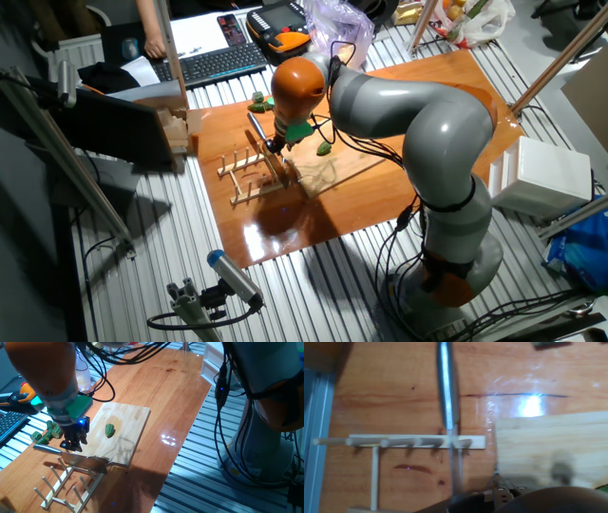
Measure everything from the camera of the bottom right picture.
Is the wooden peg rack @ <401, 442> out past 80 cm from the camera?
No.
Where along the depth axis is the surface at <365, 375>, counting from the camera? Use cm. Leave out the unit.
40.9
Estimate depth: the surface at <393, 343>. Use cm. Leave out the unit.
40.3
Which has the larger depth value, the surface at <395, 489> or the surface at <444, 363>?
surface at <395, 489>
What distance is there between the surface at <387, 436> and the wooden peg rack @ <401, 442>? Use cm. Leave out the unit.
8.5
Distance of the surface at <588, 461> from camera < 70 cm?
Yes.
